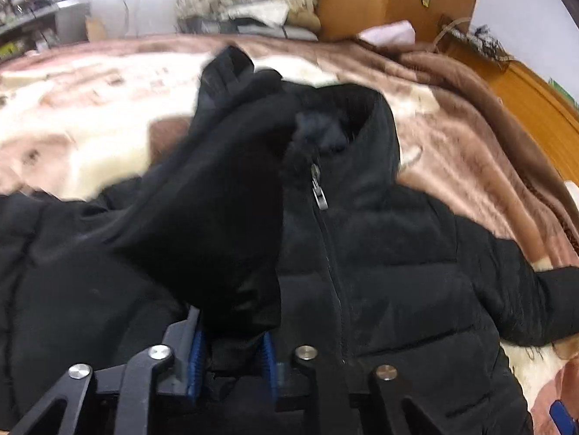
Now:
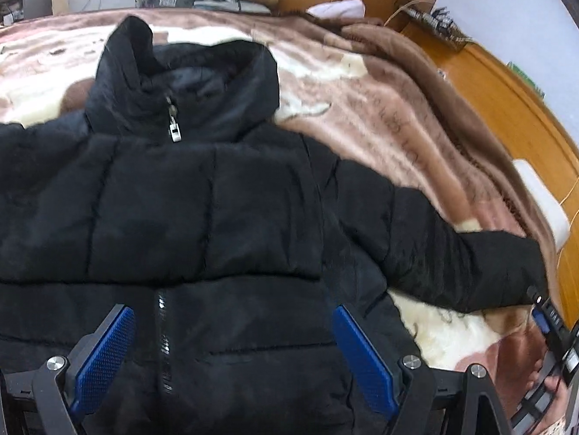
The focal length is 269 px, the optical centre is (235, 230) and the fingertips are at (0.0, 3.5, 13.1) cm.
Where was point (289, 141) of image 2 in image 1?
[417, 203]
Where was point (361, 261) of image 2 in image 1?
[487, 322]
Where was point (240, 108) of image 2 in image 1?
[376, 169]
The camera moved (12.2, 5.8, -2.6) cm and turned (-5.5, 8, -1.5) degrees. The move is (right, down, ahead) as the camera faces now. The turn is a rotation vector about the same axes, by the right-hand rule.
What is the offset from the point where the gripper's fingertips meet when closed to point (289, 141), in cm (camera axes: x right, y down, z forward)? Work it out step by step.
Match in image 1: (417, 203)
Lens distortion: too large to triangulate
Depth ≈ 33.0 cm
Right of the camera ≈ 6.9 cm
Down from the camera ≈ -11.6 cm
Offset = (right, down, depth) − fingertips = (6.9, -11.6, 33.0) − (0.0, 3.5, 13.1) = (6.9, -15.1, 19.9) cm
Between the fingers? no
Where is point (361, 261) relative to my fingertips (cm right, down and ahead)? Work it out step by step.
Match in image 1: (487, 322)
Lens distortion: too large to triangulate
Depth ≈ 26.2 cm
Right of the camera ≈ 13.3 cm
Down from the camera ≈ 3.3 cm
Offset = (right, down, depth) − fingertips = (13.3, 3.3, 26.2) − (0.0, 3.5, 13.1) = (13.3, -0.2, 13.1) cm
Between the fingers? no
